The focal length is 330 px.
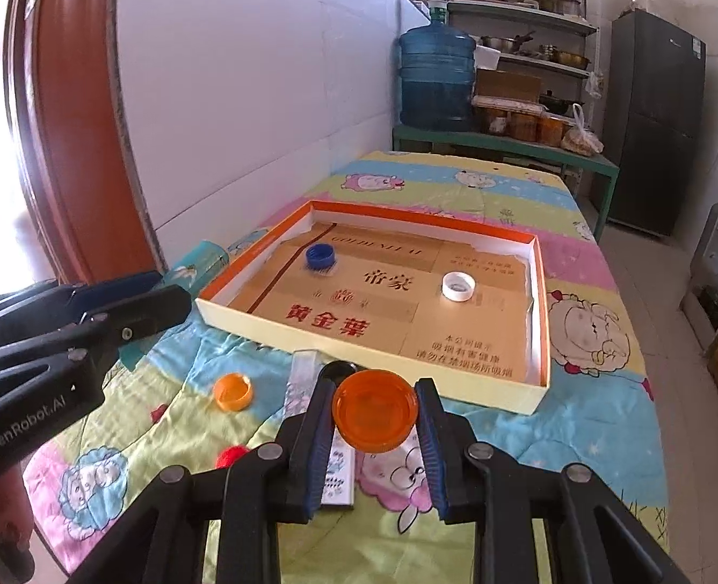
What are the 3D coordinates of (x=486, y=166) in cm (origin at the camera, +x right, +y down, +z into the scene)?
(29.5, -29.8, 69.6)

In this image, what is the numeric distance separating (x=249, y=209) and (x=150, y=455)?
1.195 feet

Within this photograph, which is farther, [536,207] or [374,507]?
[536,207]

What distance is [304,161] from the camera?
57.9 cm

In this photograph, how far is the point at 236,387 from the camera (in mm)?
234

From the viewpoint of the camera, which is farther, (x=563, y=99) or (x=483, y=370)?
(x=563, y=99)

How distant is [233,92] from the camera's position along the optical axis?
0.363m

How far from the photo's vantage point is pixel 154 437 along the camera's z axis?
20.1 centimetres

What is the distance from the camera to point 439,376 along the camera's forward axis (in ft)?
0.699

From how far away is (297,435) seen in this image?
83 mm

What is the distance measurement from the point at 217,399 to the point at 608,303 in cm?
40.1

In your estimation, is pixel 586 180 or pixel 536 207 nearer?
pixel 536 207

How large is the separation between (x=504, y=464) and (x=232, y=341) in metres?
0.263

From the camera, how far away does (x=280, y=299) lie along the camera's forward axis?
12.68 inches

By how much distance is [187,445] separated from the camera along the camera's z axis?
198 millimetres

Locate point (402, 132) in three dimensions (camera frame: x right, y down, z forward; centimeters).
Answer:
(14.7, -56.4, 106.0)

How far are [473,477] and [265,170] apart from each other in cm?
50.4

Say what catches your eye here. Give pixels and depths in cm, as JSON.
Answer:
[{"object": "white cap", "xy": [458, 285], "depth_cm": 31.5}, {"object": "desk", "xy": [617, 442], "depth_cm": 17.1}, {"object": "orange lid", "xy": [375, 410], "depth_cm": 11.2}, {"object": "blue bottle cap", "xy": [320, 256], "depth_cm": 35.8}]
